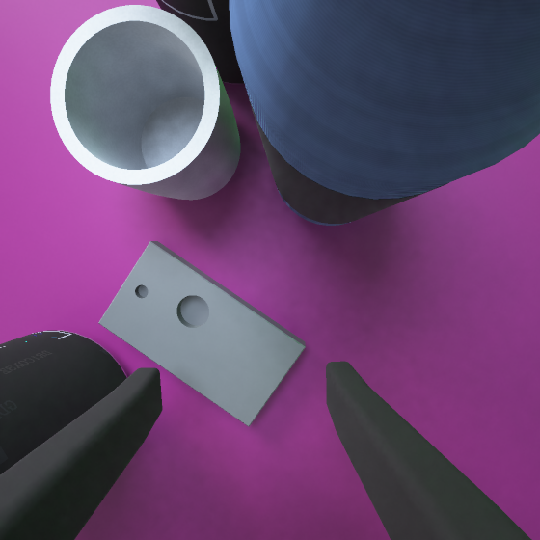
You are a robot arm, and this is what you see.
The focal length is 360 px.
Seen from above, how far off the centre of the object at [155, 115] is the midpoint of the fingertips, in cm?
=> 9.8 centimetres.
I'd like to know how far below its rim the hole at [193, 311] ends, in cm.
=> 0.5 centimetres.
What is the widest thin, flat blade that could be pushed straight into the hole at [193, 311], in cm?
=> 1.4 centimetres.
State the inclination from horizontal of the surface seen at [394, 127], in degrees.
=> 68°.
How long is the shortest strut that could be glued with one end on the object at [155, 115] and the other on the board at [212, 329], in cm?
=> 2.0 centimetres.
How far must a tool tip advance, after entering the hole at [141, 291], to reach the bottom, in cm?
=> 0.3 centimetres.
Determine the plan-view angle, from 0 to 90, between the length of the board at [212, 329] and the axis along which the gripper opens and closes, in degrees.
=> 36°.
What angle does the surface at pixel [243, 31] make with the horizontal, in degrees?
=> 68°.
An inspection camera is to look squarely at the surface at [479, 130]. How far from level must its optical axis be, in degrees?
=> 22°.
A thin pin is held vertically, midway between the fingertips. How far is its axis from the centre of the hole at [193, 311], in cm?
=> 3.4 centimetres.
